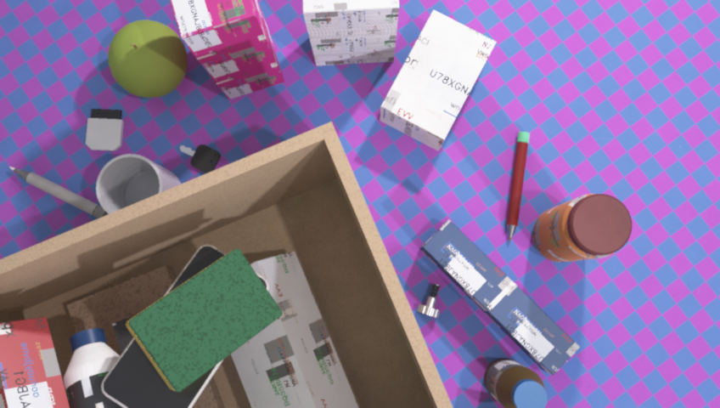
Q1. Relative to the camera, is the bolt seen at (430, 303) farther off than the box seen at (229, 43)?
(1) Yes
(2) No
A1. 1

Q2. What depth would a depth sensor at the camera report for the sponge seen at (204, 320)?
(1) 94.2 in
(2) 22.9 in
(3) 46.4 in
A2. 2

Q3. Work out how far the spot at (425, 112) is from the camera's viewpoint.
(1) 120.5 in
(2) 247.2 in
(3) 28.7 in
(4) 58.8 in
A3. 3

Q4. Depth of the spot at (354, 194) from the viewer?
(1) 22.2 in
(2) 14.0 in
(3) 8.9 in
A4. 1

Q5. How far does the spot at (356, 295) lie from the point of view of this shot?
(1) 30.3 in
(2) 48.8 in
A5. 1

